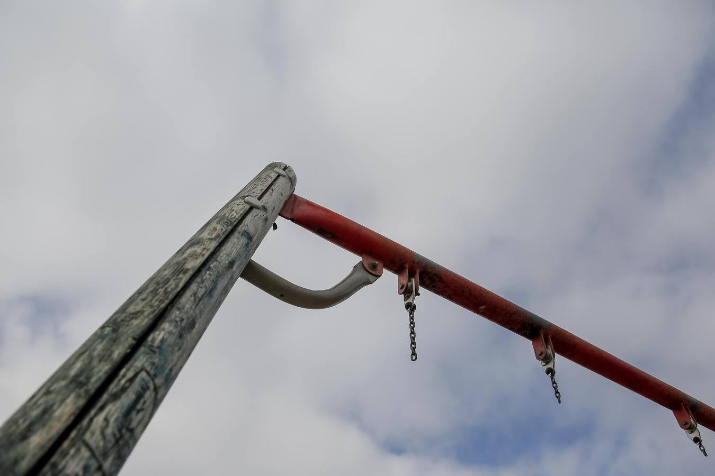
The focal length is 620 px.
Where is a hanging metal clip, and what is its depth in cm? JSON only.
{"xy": [410, 304], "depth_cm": 176.8}
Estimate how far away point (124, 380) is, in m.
0.840
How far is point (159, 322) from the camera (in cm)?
93.1
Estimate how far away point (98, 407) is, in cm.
80.3
